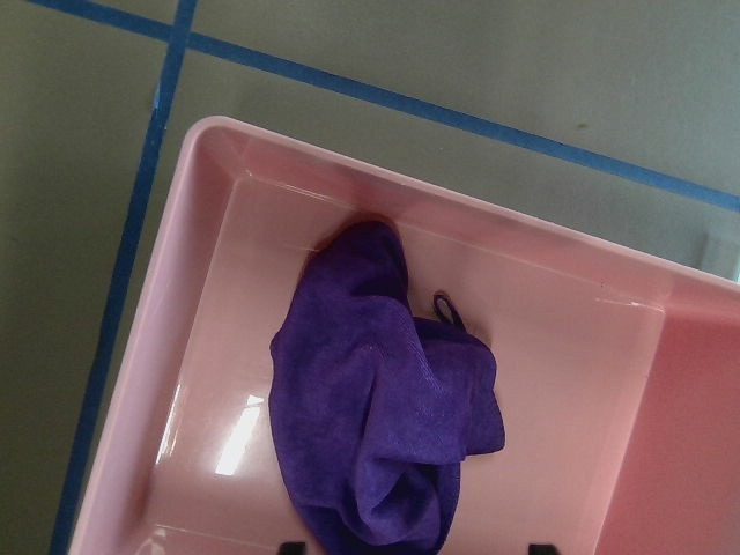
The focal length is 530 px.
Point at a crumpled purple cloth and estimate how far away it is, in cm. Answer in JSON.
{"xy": [383, 427], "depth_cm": 27.2}
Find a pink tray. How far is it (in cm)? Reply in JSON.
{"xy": [209, 335], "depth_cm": 32.6}
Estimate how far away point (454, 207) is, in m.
0.257
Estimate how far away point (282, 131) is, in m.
0.329
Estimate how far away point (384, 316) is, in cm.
29.7
